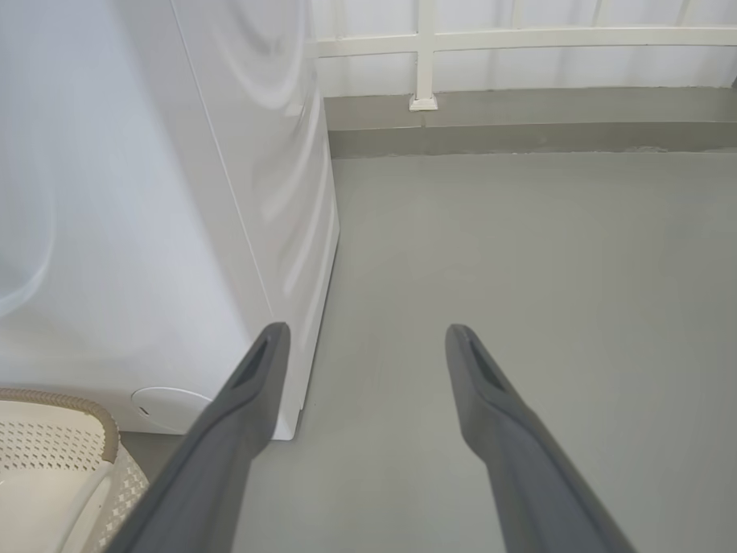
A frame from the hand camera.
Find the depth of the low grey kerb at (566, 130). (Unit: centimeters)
98.1
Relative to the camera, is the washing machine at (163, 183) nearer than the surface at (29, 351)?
Yes.
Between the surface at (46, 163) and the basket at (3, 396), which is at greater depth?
basket at (3, 396)
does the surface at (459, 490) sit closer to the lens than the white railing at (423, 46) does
Yes.
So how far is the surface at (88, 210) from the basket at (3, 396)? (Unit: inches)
11.4
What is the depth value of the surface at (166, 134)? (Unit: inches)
8.5
